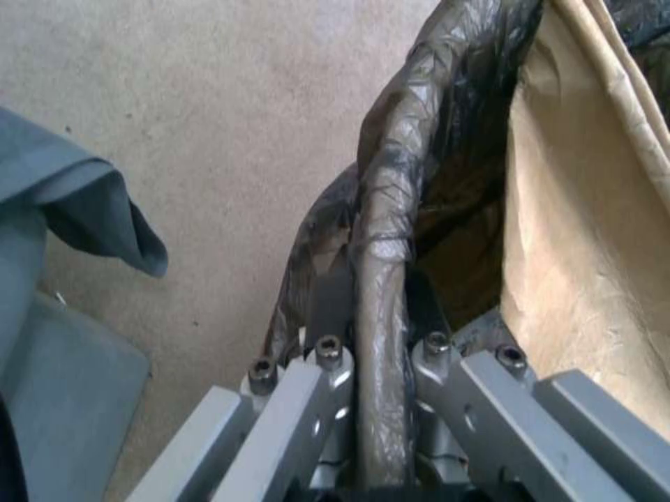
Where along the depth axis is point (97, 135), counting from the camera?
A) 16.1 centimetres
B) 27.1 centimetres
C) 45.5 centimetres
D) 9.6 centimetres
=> C)
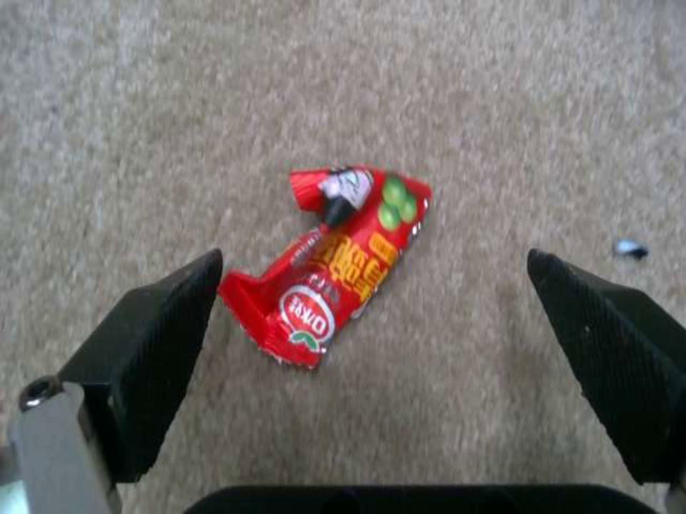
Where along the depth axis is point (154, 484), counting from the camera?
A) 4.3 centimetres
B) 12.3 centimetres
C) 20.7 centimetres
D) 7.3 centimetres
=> B)
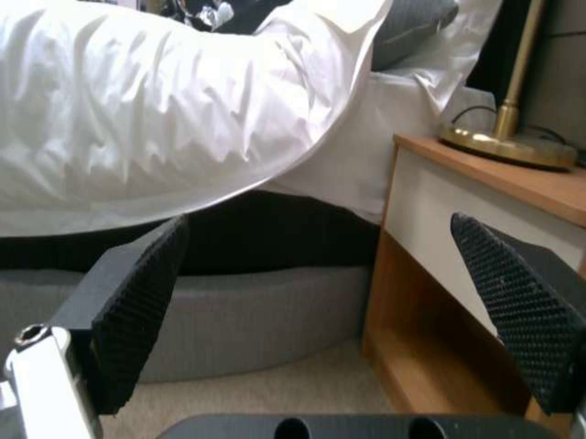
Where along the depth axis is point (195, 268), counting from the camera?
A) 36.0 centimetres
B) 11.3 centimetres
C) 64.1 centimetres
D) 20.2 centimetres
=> C)
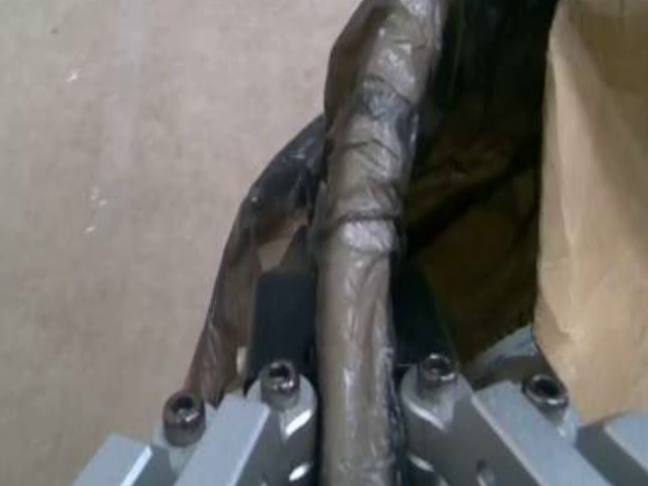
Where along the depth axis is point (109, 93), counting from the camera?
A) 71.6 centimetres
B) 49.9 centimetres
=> A)
